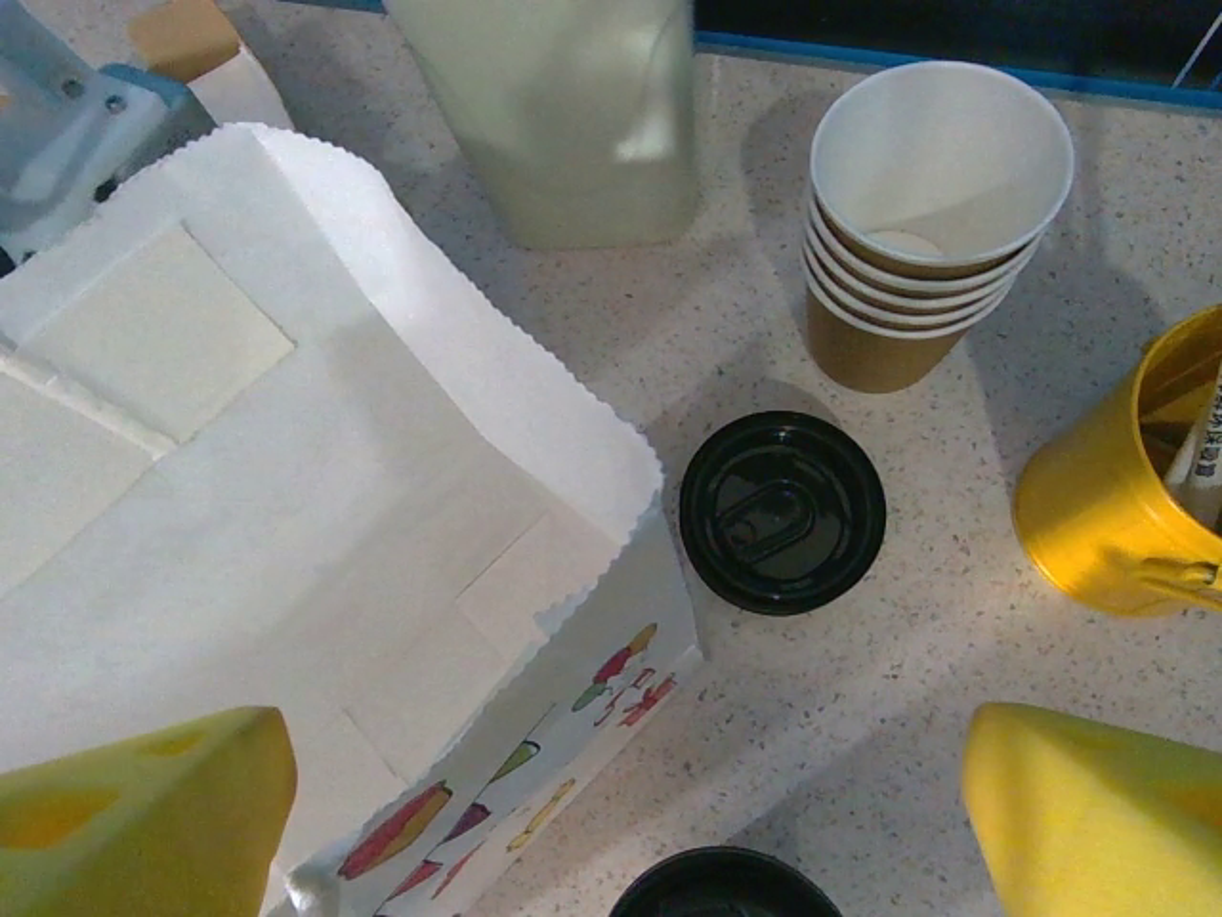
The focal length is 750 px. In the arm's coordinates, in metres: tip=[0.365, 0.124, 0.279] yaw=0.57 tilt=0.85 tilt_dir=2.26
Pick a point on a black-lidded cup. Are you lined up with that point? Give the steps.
Black-lidded cup: at (726, 885)
Spot straight below the gripper: (698, 758)
Offset right in the picture ~ 0.010 m
Offset up in the picture ~ -0.038 m
Picture right, in the arm's axes = (cos(yaw), sin(yaw)) = (cos(0.57), sin(0.57)) = (0.842, 0.540)
Picture up, in the arm's axes = (-sin(yaw), cos(yaw)) = (-0.540, 0.842)
Move = offset right * picture right + offset up * picture up = 0.010 * (0.842, 0.540) + (-0.038) * (-0.540, 0.842) = (0.029, -0.027) m
Target = tip + move = (0.365, 0.124) + (0.029, -0.027) = (0.394, 0.097) m
Length of the move = sqrt(0.029**2 + (-0.027)**2) = 0.040 m
Lined up (within 0.02 m)? 0.040 >= 0.02, so no
